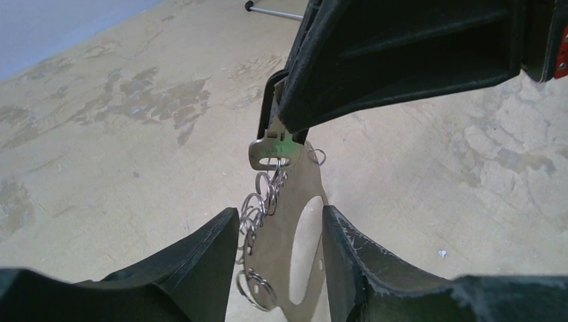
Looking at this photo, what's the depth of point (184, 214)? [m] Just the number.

0.290

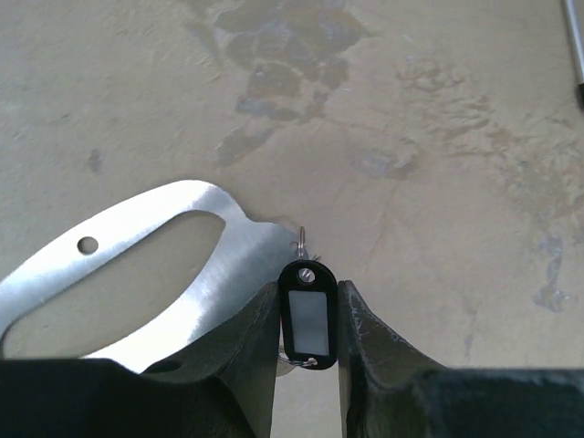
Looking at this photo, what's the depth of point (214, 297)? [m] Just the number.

0.182

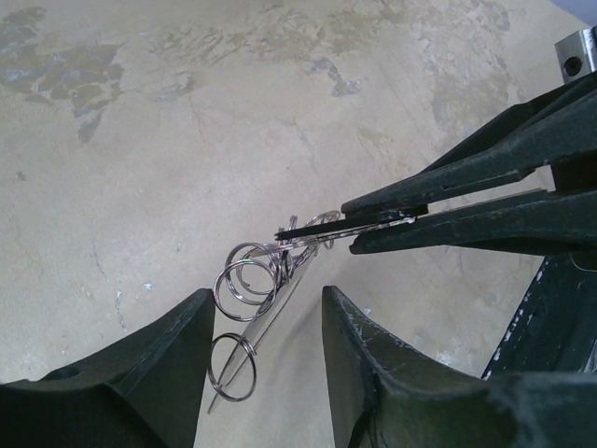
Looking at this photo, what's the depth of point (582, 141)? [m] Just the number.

0.085

